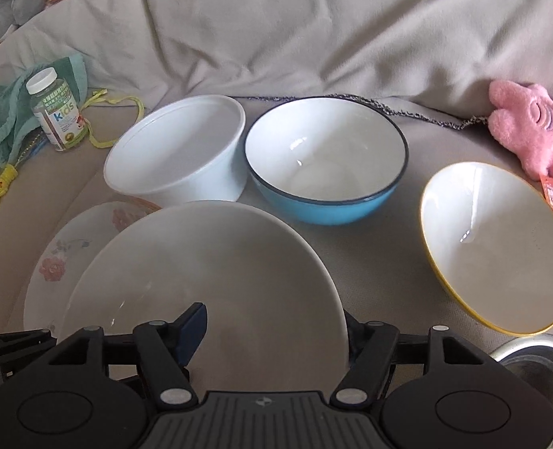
Query: camera to the vitamin bottle located at <54, 108> distance pls
Answer in inches. Use a full sentence.
Result: From where the picture was taken, the vitamin bottle located at <54, 108> is about 14.7 in away.
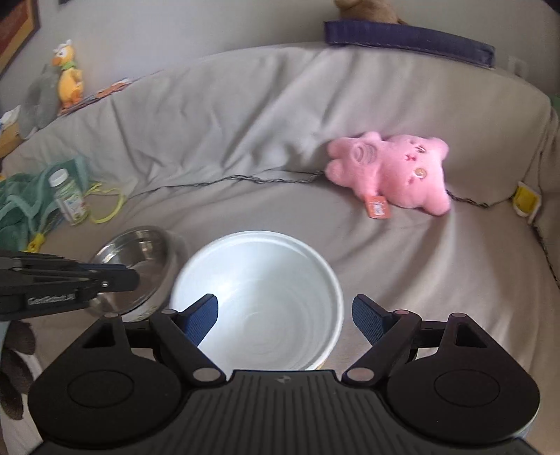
Query: camera to the point at <241, 191> distance pls
Answer in inches. Use a full sentence.
Result: From where the picture was taken, the point at <241, 191> is about 21.1 in away.
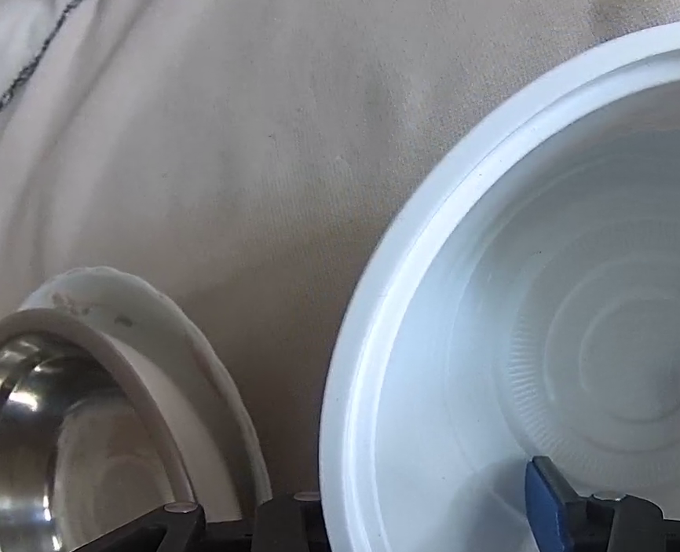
Query: camera to the point at <301, 284> distance pls
Answer in inches. Use a full sentence.
Result: From where the picture was taken, the point at <301, 284> is about 9.3 in away.
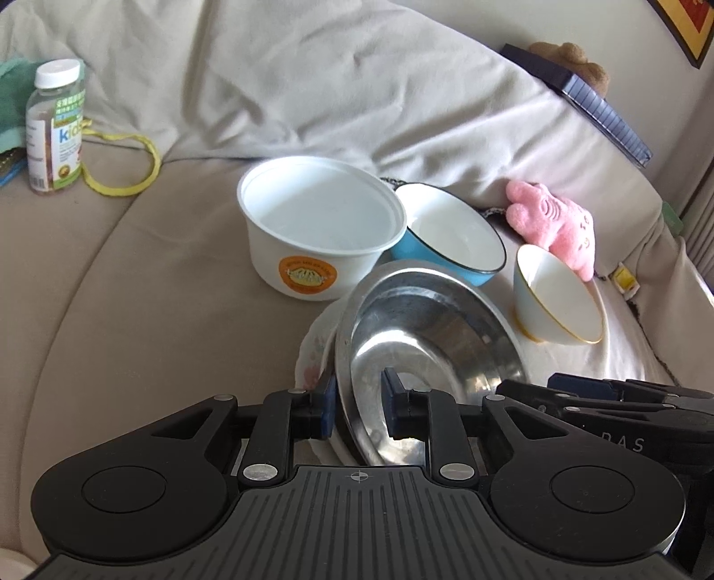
Query: camera to the point at <77, 371> distance pls
Answer in inches. Use a full sentence.
Result: From where the picture was taken, the point at <77, 371> is about 7.3 in away.
